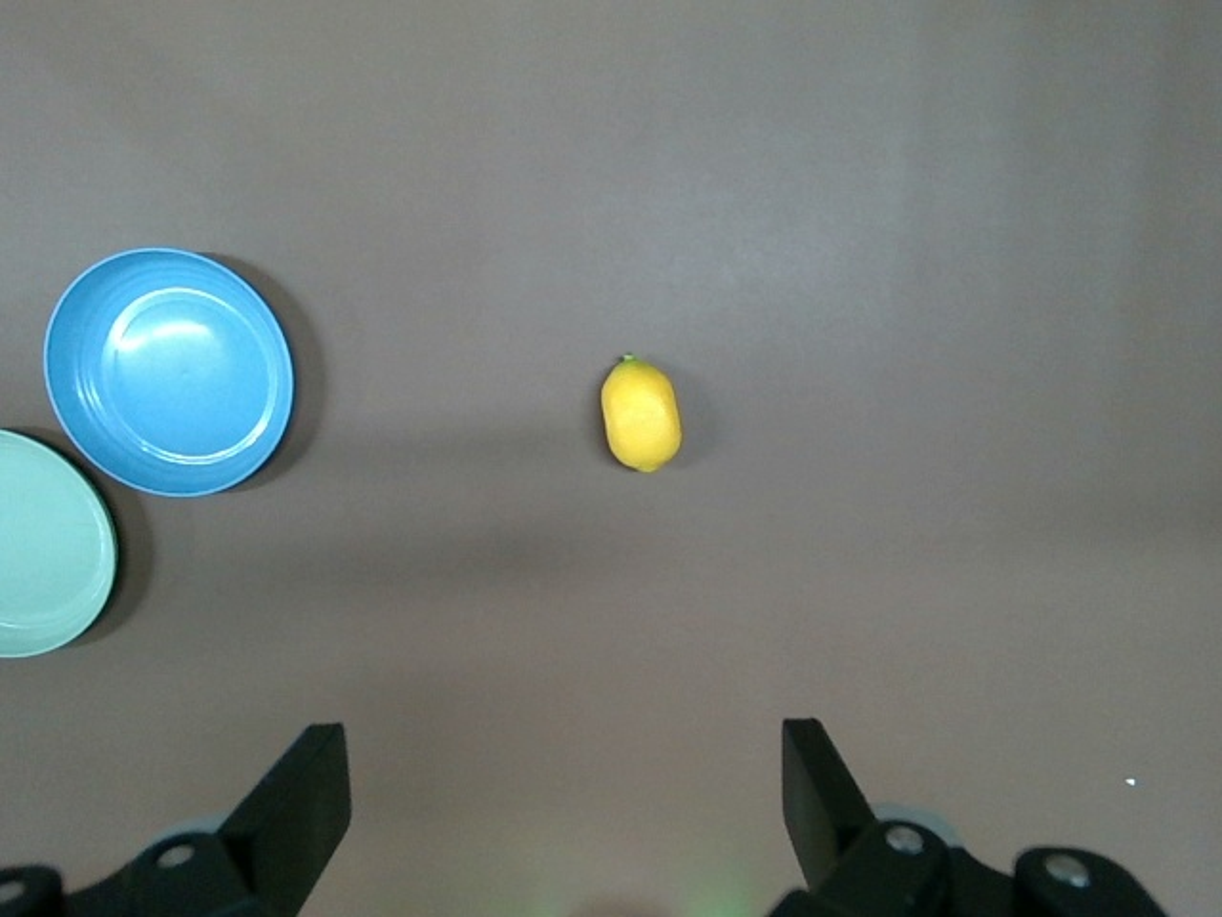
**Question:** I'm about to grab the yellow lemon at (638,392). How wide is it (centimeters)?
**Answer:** 5.7cm.

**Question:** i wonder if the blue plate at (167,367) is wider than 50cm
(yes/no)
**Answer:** No.

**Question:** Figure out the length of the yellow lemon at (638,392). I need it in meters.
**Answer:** 0.092m.

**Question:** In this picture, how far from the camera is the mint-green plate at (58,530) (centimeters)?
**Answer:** 62.4cm.

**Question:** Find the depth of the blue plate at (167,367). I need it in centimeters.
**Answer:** 60.2cm.

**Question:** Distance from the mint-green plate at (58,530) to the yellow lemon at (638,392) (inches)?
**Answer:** 20.0in.

